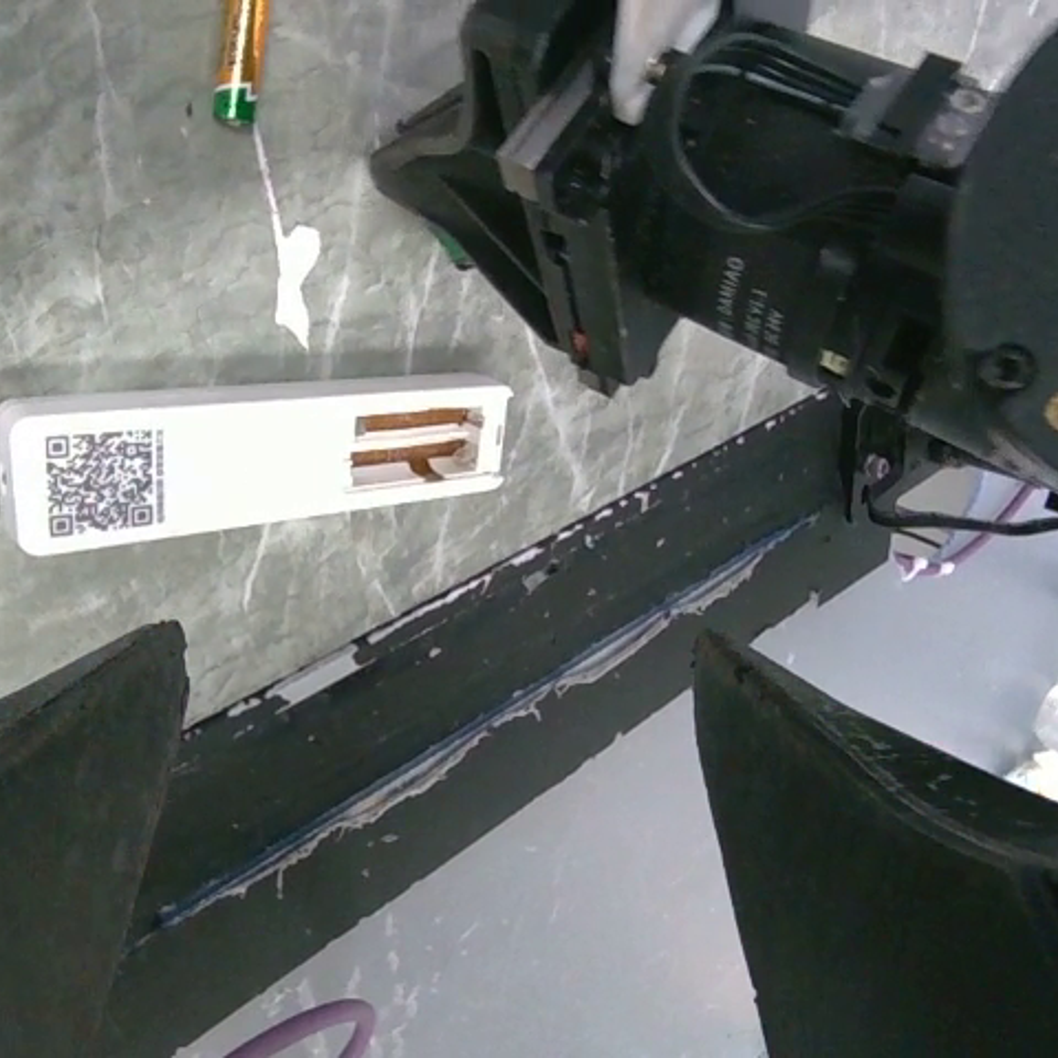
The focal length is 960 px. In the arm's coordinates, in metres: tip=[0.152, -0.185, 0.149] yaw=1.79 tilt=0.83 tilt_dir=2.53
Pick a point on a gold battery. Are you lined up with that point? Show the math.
Gold battery: at (245, 65)
Going straight down, the gripper lands at: (149, 465)
Offset right in the picture ≈ 0.037 m
Offset up in the picture ≈ 0.094 m
Picture right, in the arm's axes = (cos(yaw), sin(yaw)) = (cos(1.79), sin(1.79)) = (-0.217, 0.976)
Picture up, in the arm's axes = (-sin(yaw), cos(yaw)) = (-0.976, -0.217)
Move = offset right × picture right + offset up × picture up = 0.037 × (-0.217, 0.976) + 0.094 × (-0.976, -0.217) = (-0.100, 0.016) m
Goal = tip + move = (0.152, -0.185) + (-0.100, 0.016) = (0.052, -0.169) m
Length of the move = √((-0.100)² + 0.016²) = 0.101 m
Lined up (within 0.02 m)? 0.101 ≥ 0.02, so no
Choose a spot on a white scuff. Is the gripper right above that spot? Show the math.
White scuff: at (298, 243)
Going straight down, the gripper lands at: (149, 465)
Offset right in the picture ≈ 0.054 m
Offset up in the picture ≈ 0.050 m
Picture right, in the arm's axes = (cos(yaw), sin(yaw)) = (cos(1.79), sin(1.79)) = (-0.217, 0.976)
Picture up, in the arm's axes = (-sin(yaw), cos(yaw)) = (-0.976, -0.217)
Move = offset right × picture right + offset up × picture up = 0.054 × (-0.217, 0.976) + 0.050 × (-0.976, -0.217) = (-0.061, 0.042) m
Goal = tip + move = (0.152, -0.185) + (-0.061, 0.042) = (0.091, -0.143) m
Length of the move = √((-0.061)² + 0.042²) = 0.074 m
Lined up (within 0.02 m)? 0.074 ≥ 0.02, so no
